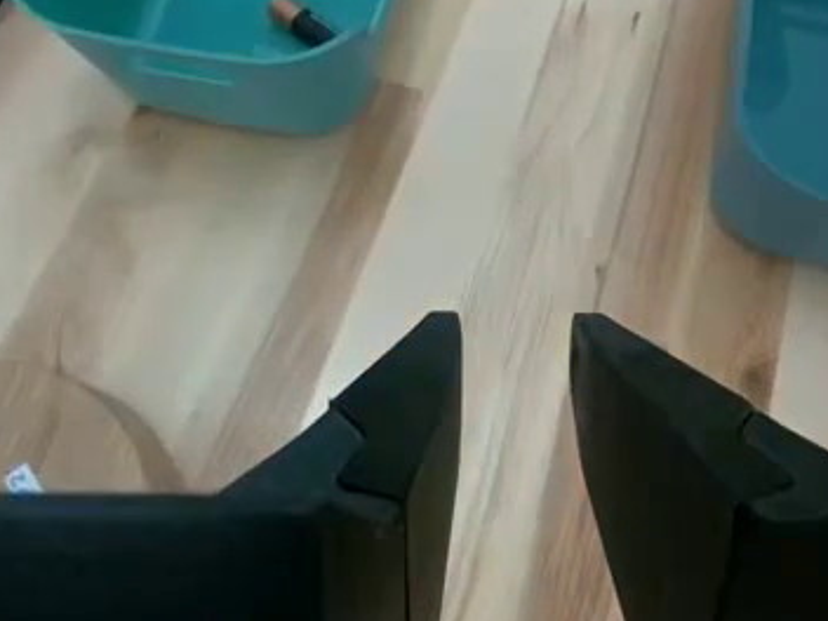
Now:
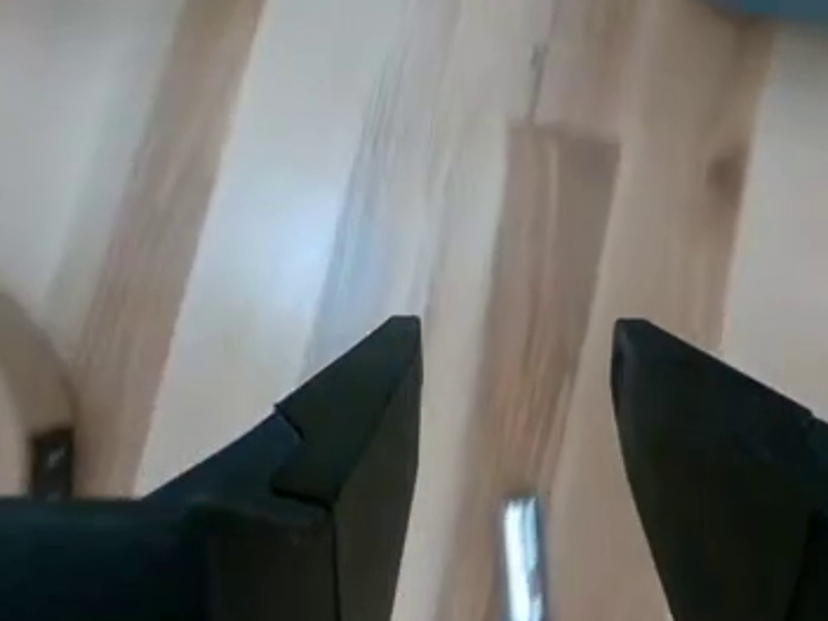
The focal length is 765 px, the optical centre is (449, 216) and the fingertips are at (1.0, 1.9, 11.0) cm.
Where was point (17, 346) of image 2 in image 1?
[157, 469]
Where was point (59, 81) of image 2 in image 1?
[218, 261]
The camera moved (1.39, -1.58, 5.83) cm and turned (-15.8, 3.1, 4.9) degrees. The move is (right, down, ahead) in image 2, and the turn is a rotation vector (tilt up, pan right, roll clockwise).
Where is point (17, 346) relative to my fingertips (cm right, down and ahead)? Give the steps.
Match in image 1: (157, 469)
Lens distortion: small
Without the rotation = (157, 469) rotated by (15.8, -3.1, -4.9) degrees = (139, 277)
Parallax in x = 139 − 17 = 122 px
Pixels from centre = 139 − 449 = -310 px
Depth = (focal length × move right − pixels from centre × move ahead) ÷ parallax = (765 × 1.39 − (-310) × 5.83) ÷ 122 = (1063.35 − (-1807.3)) ÷ 122 = 2870.65 ÷ 122 = 23.5 cm
Right of the camera = (x − centre x) × depth ÷ focal length = (17 − 449) × 23.5 ÷ 765 = -13.3 cm
Down from the camera = (y − centre y) × depth ÷ focal length = (346 − 216) × 23.5 ÷ 765 = 4.0 cm
Offset = (right, down, depth) − fingertips = (-13.3, 4.0, 23.5) − (1.0, 1.9, 11.0) = (-14.3, 2.1, 12.5) cm
Between the fingers? no
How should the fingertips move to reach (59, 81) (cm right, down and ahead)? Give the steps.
Match in image 1: (218, 261)
Lens distortion: small
Without the rotation = (218, 261) rotated by (15.8, -3.1, -4.9) degrees = (163, 69)
Parallax in x = 163 − 59 = 104 px
Pixels from centre = 163 − 449 = -286 px
Depth = (focal length × move right − pixels from centre × move ahead) ÷ parallax = (765 × 1.39 − (-286) × 5.83) ÷ 104 = (1063.35 − (-1667.38)) ÷ 104 = 2730.73 ÷ 104 = 26.3 cm
Right of the camera ≈ -13.6 cm
Down from the camera ≈ -4.7 cm
Offset = (right, down, depth) − fingertips = (-13.6, -4.7, 26.3) − (1.0, 1.9, 11.0) = (-14.6, -6.6, 15.3) cm
Between the fingers? no
